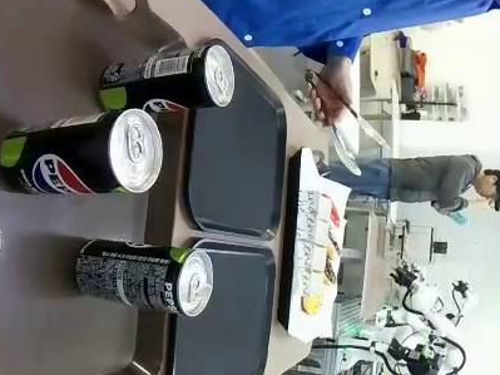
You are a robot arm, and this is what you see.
1. How wide is the can @ (144, 277) where the fingers would close on it? Roughly is fine. Spell it out. If it isn't there, say 'can't see it'.
Five centimetres
